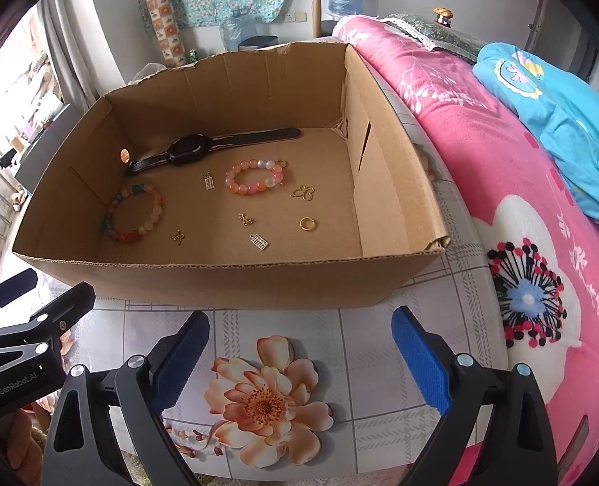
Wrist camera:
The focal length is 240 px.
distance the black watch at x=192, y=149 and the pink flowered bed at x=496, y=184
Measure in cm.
approx. 34.9 cm
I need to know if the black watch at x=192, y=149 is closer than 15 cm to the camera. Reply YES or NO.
NO
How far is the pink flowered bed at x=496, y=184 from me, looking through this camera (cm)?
approx. 19.3 cm
